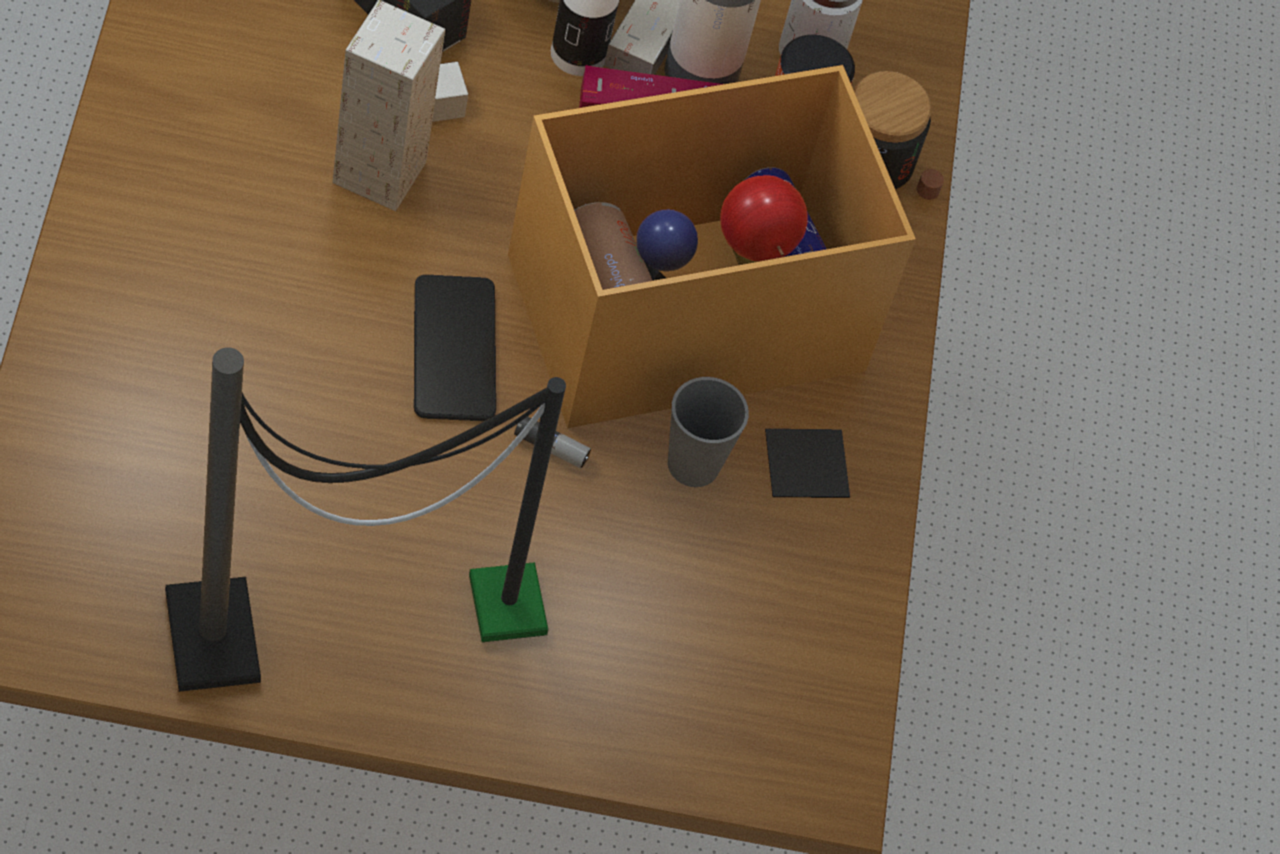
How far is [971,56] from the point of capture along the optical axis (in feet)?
13.548

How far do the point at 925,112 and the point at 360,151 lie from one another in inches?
21.64

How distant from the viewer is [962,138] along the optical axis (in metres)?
4.055

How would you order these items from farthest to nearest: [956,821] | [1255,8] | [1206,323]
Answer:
[1255,8]
[1206,323]
[956,821]

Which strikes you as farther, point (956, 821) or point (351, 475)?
point (956, 821)

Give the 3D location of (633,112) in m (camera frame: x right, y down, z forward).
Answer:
(-0.006, -0.286, 2.846)

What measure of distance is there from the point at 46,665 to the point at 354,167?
0.582 m

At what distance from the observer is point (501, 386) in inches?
114.89

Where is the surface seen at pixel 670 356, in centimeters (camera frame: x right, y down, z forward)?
(2.8, -6.4, 284.8)

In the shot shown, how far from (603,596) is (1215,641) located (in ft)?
3.768

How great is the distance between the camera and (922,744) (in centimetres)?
358.0

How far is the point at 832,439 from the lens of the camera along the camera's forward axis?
2.936 metres

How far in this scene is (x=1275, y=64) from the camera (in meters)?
4.198

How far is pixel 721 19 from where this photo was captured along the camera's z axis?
3.018m

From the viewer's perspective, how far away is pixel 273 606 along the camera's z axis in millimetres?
2763

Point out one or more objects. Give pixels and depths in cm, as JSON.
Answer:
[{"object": "cup", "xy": [704, 429], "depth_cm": 289.4}, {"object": "cylinder", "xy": [930, 184], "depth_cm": 308.9}]

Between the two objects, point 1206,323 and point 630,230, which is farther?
point 1206,323

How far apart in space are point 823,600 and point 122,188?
2.540ft
